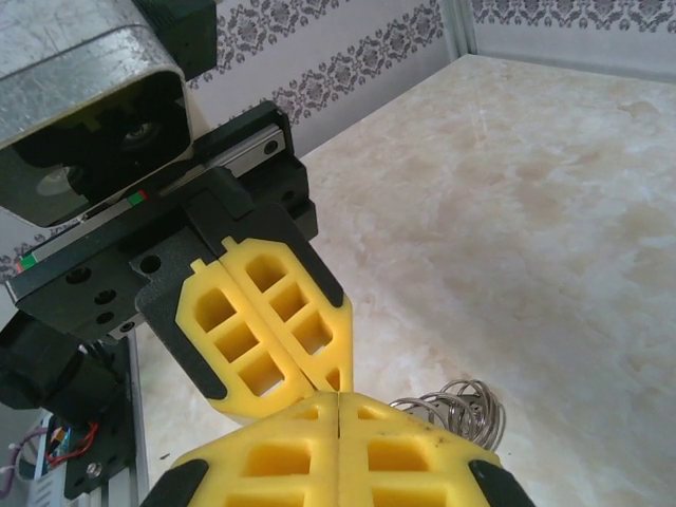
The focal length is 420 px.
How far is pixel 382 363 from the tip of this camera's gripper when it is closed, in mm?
283

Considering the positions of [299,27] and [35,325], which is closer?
[35,325]

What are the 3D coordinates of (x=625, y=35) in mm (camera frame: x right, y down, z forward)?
(377, -292, 539)

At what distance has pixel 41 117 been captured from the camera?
0.067 meters

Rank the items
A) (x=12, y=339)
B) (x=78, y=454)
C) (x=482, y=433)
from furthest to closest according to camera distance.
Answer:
(x=78, y=454) > (x=12, y=339) > (x=482, y=433)

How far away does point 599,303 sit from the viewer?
33.0 centimetres

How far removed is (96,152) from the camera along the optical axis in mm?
94

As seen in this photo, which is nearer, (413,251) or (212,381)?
(212,381)

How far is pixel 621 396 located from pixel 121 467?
42.6cm

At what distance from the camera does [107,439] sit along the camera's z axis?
41.5 centimetres

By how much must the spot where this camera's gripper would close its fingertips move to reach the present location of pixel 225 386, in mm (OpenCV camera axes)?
(-32, 0, 22)

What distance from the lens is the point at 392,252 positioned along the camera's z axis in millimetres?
464

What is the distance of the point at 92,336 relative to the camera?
0.146 metres

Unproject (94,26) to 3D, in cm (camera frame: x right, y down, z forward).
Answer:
(-4.2, -3.9, 7.0)

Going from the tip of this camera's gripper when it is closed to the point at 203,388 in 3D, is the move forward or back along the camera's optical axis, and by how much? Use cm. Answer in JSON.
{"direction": "forward", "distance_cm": 2.0}

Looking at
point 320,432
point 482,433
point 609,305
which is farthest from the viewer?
point 609,305

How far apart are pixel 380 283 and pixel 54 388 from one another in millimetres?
332

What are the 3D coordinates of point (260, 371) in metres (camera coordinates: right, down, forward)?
(-0.023, 0.033, 0.122)

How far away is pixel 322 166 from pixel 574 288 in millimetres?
425

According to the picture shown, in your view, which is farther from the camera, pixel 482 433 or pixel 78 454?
pixel 78 454

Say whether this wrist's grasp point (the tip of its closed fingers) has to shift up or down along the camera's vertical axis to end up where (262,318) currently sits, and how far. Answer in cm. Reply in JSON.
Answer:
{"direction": "up", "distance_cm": 1.8}

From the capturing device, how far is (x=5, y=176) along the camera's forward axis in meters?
0.084

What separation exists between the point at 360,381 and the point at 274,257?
0.263 meters

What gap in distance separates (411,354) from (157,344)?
1.045ft

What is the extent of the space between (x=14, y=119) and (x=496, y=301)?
0.363 metres

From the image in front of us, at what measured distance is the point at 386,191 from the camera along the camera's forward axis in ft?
1.809

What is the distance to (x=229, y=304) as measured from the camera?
0.404 ft
